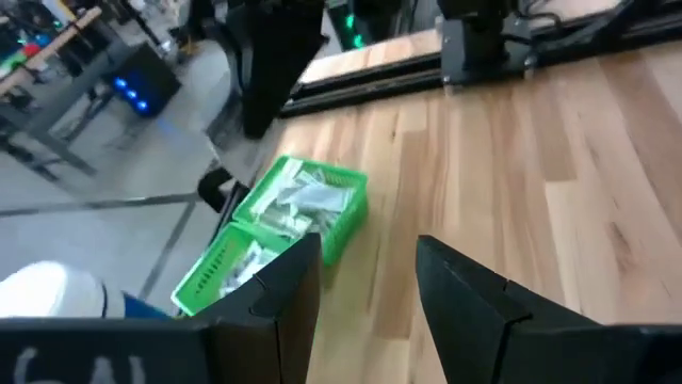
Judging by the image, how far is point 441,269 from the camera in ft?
0.279

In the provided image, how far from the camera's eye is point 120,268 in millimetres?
2009

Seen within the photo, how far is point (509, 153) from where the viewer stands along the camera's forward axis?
0.409 m

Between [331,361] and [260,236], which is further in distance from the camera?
[260,236]

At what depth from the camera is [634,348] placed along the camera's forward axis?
0.123 feet

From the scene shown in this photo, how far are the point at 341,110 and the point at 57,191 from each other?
3486 millimetres

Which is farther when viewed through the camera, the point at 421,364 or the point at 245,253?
the point at 245,253

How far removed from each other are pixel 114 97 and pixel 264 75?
3.906 m

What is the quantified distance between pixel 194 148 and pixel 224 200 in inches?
86.90

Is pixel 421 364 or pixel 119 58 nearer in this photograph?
pixel 421 364

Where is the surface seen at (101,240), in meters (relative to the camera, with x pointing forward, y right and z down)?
(2.268, -1.601, 0.302)

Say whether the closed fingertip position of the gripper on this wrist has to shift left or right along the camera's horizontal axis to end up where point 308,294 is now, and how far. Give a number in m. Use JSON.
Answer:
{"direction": "left", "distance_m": 0.018}

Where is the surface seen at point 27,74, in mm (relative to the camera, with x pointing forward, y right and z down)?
(2560, -2367, -906)

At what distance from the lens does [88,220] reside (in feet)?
8.223

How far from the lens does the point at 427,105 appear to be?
1.698 feet

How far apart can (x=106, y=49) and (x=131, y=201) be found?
164.6 cm

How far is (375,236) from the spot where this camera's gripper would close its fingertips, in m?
0.303

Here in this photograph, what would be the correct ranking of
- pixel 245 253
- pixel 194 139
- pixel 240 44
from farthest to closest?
pixel 194 139 > pixel 245 253 > pixel 240 44

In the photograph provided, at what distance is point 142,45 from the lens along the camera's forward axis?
119.15 inches

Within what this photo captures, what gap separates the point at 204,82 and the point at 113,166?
109.9 cm

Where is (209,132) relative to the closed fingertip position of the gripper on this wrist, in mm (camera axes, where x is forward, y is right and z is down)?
(95, -89, -56)

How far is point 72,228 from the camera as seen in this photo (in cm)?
251.5

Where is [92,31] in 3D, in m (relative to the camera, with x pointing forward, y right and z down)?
(3.039, -2.236, -1.457)

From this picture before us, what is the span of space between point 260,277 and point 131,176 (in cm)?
307.8

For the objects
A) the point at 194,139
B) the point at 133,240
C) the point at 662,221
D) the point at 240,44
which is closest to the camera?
the point at 240,44

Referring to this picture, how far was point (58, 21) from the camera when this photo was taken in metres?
2.839

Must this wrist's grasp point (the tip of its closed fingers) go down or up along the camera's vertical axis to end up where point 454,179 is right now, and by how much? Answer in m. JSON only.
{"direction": "up", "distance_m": 0.037}
